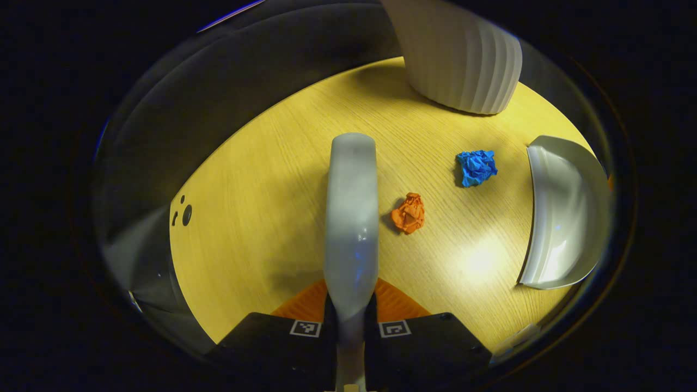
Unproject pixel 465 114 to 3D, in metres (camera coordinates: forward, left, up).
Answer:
(0.181, -0.169, 0.140)

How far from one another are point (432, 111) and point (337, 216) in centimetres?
21.2

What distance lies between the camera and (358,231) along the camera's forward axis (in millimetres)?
106

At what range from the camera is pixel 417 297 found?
0.426ft

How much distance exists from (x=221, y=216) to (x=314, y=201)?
17.5 centimetres

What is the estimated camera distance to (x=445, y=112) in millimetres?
189

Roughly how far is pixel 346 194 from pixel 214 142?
1.211 feet

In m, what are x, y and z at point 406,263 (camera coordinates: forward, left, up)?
(0.145, -0.053, -0.068)

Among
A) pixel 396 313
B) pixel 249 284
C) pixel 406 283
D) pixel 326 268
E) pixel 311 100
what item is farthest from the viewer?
pixel 311 100

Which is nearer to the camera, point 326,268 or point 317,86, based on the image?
point 326,268

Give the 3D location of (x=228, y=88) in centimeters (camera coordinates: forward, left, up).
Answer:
(19.7, 22.1, 23.2)

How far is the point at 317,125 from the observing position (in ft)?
0.765

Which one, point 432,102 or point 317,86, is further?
point 317,86

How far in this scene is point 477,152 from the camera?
0.470 ft

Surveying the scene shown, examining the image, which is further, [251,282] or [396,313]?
[251,282]

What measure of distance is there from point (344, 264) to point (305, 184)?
0.129m

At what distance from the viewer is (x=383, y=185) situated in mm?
177

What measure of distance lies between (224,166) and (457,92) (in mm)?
410

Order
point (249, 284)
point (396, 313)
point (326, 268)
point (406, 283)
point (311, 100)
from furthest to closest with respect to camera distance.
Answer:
1. point (311, 100)
2. point (249, 284)
3. point (406, 283)
4. point (326, 268)
5. point (396, 313)

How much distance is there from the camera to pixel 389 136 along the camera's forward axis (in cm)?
19.5

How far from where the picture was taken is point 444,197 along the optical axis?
157 millimetres

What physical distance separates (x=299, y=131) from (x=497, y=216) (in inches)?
11.41

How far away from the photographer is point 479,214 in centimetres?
14.1
